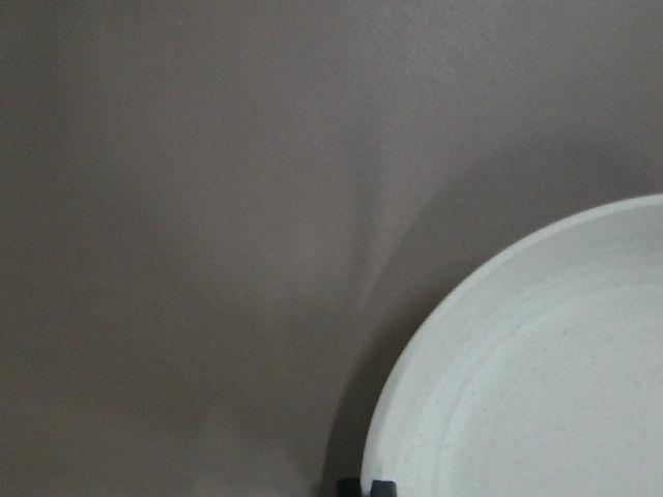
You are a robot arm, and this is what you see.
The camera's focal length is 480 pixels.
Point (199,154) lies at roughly 0.16 meters from the camera.
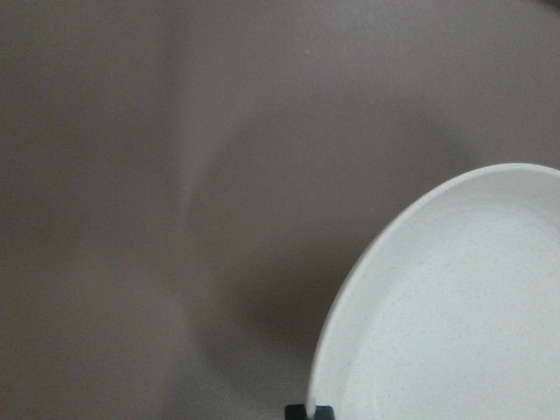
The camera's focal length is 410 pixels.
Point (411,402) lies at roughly 0.18 meters from the camera.
